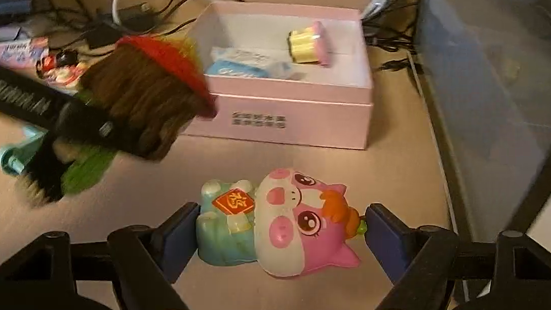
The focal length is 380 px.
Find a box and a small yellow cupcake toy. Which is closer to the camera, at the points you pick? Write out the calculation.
Box: at (291, 112), depth ≈ 33.7 cm
Small yellow cupcake toy: at (307, 44), depth ≈ 45.8 cm
Depths: 33.7 < 45.8
Closer to the camera: box
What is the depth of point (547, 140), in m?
0.156
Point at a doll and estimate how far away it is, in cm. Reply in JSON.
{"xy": [145, 102], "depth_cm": 18.7}
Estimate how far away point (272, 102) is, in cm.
33.2
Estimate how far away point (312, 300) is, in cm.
23.8
